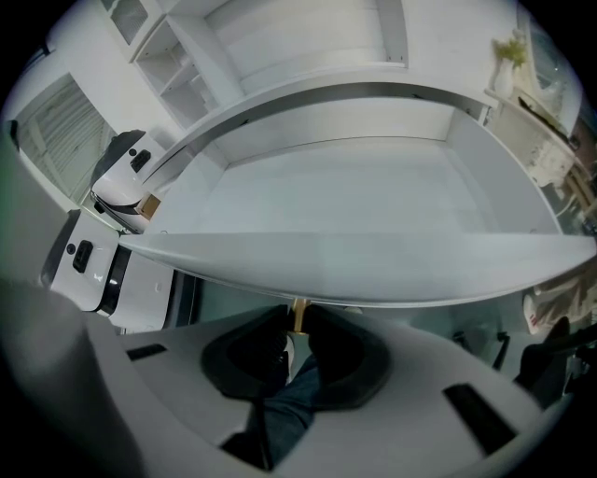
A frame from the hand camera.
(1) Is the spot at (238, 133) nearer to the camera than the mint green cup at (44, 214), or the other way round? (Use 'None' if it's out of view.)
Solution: None
(2) What's the camera's distance to the brass knob at (298, 314)? No need to be exact. (Use 'None' if it's out of view.)
Solution: Roughly 0.10 meters.
(3) Determine whether the spot at (231, 327) or the spot at (226, 203) is closer to the camera.
Solution: That would be the spot at (231, 327).
